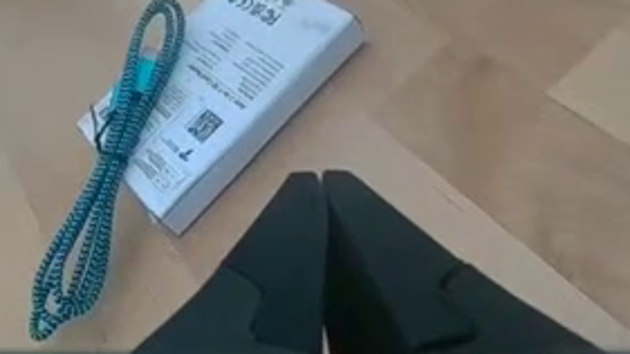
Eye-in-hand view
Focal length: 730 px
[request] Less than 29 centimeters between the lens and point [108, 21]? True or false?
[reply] False.
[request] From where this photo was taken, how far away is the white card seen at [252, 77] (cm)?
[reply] 30.6 centimeters.
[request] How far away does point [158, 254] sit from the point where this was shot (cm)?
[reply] 29.8 centimeters.
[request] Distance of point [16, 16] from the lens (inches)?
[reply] 17.5 inches.
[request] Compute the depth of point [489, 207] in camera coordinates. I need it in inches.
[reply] 10.0 inches.
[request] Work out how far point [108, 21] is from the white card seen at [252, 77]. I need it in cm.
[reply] 13.9 centimeters.
